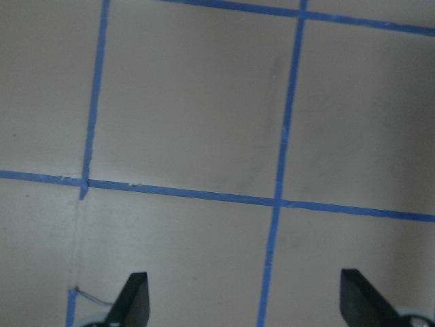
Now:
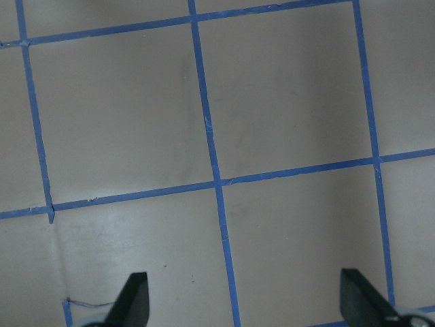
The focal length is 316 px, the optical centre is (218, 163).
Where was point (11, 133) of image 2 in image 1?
[63, 87]
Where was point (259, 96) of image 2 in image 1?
[348, 119]
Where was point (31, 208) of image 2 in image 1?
[63, 177]
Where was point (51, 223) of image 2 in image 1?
[81, 199]
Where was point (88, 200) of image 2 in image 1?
[130, 184]
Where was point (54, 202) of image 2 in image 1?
[90, 177]
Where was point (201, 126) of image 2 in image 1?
[276, 135]
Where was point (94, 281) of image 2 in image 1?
[112, 275]
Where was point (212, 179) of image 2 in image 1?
[272, 196]
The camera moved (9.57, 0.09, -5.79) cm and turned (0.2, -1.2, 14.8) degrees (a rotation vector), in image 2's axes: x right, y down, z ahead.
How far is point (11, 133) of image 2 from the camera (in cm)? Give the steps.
Same point in image 1: (63, 87)
Lens distortion: small
With the camera's turn undone = (63, 87) rotated by (-0.2, 1.2, -14.8) degrees = (57, 130)
Disparity in x = 57 - 11 = 46 px
Pixels from centre = 57 - 218 = -161 px
Depth = (focal length * move right - pixels from centre * move ahead) / disparity = (316 * 9.57 - (-161) * (-5.79)) / 46 = (3024.12 - 932.19) / 46 = 2091.93 / 46 = 45.5 cm
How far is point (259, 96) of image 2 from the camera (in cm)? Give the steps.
Same point in image 1: (348, 119)
Lens distortion: small
With the camera's turn undone = (348, 119) rotated by (-0.2, 1.2, -14.8) degrees = (340, 87)
Disparity in x = 340 - 259 = 81 px
Pixels from centre = 340 - 218 = 122 px
Depth = (focal length * move right - pixels from centre * move ahead) / disparity = (316 * 9.57 - 122 * (-5.79)) / 81 = (3024.12 - (-706.38)) / 81 = 3730.5 / 81 = 46.1 cm
